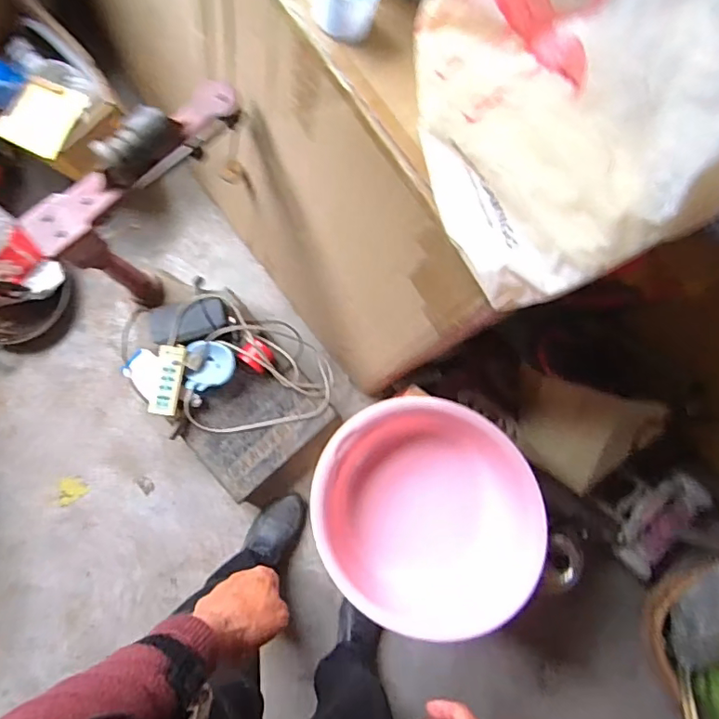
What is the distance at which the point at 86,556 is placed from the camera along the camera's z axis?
1.234 metres

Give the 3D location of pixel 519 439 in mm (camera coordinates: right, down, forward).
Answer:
(368, 181, 1238)

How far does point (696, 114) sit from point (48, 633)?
1.493m

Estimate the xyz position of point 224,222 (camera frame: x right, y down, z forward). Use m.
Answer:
(-0.348, -0.353, 1.305)

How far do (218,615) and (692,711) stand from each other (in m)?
1.084

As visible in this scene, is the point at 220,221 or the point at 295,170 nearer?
the point at 295,170

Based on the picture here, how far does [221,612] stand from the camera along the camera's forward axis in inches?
19.41

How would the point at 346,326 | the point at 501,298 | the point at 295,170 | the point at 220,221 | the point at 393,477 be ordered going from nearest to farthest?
the point at 501,298, the point at 295,170, the point at 393,477, the point at 346,326, the point at 220,221

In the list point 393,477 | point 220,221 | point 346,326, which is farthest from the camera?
point 220,221

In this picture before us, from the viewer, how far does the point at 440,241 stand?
601 millimetres

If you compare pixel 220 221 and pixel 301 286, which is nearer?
pixel 301 286

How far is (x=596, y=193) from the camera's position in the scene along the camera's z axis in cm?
48.8

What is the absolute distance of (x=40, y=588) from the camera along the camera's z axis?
1213mm

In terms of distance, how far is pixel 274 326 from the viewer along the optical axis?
1216mm

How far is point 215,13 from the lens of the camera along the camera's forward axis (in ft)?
2.578

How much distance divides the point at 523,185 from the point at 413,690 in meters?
1.169

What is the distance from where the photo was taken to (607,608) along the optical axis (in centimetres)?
128.2

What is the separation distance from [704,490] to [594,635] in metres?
0.423

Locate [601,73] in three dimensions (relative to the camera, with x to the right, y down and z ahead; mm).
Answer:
(221, -264, 471)

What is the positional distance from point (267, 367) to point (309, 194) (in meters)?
0.425

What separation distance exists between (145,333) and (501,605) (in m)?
0.939

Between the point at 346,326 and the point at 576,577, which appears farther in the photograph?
the point at 576,577

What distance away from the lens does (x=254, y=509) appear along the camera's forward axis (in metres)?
1.261
